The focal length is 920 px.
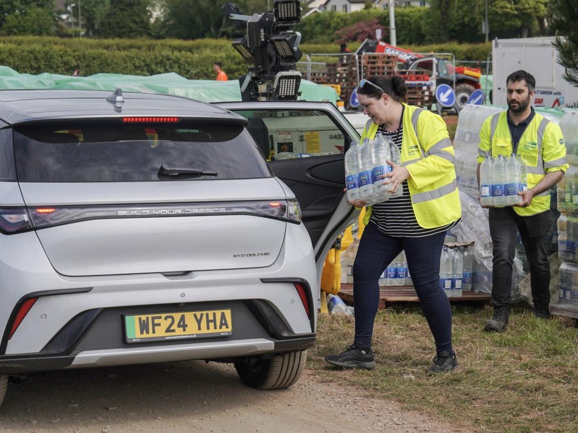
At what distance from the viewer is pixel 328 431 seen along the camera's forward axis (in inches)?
180

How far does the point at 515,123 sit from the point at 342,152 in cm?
131

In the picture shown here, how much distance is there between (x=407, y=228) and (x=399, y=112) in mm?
702

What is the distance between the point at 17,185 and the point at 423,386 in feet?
8.62

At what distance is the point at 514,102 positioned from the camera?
6.71 meters

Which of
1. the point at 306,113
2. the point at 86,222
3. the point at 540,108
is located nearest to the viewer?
the point at 86,222

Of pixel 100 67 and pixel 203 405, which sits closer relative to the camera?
pixel 203 405

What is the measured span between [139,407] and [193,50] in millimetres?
48793

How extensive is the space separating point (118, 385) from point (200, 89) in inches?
630

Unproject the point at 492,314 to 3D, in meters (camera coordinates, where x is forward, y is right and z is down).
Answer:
(7.20, 1.60, 0.77)

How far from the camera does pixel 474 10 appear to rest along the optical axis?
79266 millimetres

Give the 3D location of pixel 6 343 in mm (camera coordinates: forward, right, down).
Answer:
(4120, -1261, 569)

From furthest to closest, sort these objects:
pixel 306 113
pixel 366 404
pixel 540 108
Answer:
pixel 540 108 → pixel 306 113 → pixel 366 404

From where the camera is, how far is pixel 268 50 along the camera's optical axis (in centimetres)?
1196

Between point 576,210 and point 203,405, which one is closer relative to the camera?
point 203,405

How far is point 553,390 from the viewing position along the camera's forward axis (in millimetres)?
5273

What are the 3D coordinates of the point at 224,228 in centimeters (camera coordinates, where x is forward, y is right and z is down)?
(445, -31, 6)

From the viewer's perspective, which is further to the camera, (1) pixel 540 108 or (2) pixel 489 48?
(2) pixel 489 48

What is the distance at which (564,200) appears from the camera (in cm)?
692

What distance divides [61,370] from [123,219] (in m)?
1.69

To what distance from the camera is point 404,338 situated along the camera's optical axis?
21.7 ft

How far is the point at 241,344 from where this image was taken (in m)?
4.47

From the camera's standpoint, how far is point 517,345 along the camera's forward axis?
6.33 metres
